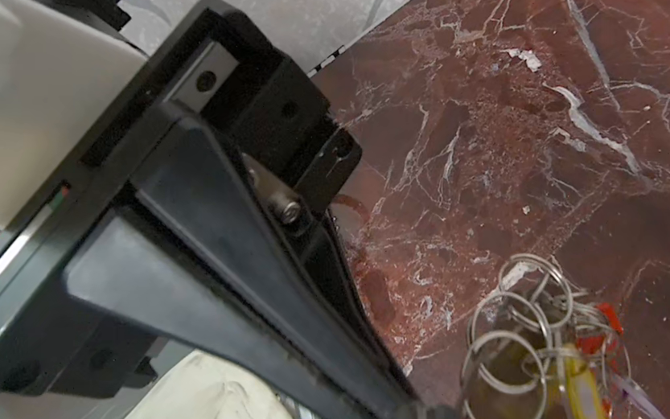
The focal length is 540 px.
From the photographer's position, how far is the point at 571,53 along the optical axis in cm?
45.7

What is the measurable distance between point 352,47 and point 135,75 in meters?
0.552

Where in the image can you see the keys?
[582, 388]

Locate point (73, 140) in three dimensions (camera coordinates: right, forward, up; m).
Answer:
(-0.066, 0.151, 0.018)

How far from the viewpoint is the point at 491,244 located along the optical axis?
0.414 metres

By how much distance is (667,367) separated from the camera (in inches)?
11.95

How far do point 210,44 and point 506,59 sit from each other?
416 mm

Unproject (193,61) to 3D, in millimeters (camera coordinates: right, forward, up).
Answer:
(-37, 150, 38)

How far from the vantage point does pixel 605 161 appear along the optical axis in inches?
15.20

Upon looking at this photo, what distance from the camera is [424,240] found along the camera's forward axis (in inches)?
17.89

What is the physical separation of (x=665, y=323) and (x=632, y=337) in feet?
0.068

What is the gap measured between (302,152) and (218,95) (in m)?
0.032

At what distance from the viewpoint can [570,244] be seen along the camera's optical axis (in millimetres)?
374

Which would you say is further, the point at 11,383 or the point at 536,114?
the point at 536,114

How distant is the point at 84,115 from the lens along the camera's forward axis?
0.486 feet

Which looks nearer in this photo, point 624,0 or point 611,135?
point 611,135

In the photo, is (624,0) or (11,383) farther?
(624,0)

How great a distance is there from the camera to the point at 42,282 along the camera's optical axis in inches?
5.42
